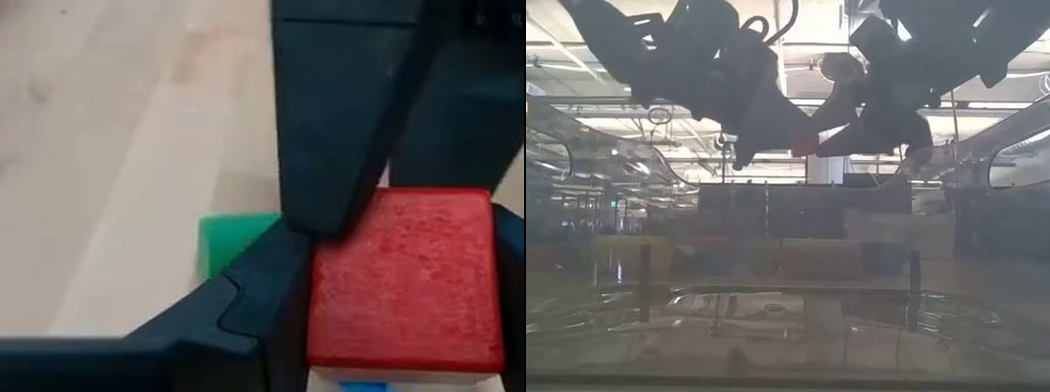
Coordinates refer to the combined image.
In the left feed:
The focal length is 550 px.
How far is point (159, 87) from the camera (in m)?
0.309
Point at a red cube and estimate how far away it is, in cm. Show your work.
Position in the image: (408, 281)
Edge pixels: (311, 284), (497, 284)
Span in pixels = 497 - 311 = 186 px
Actual span: about 2.9 cm
Depth = focal length * actual span / span in pixels = 550 * 2.9 / 186 = 8.6 cm
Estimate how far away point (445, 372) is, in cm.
8.1
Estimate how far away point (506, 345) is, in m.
0.085
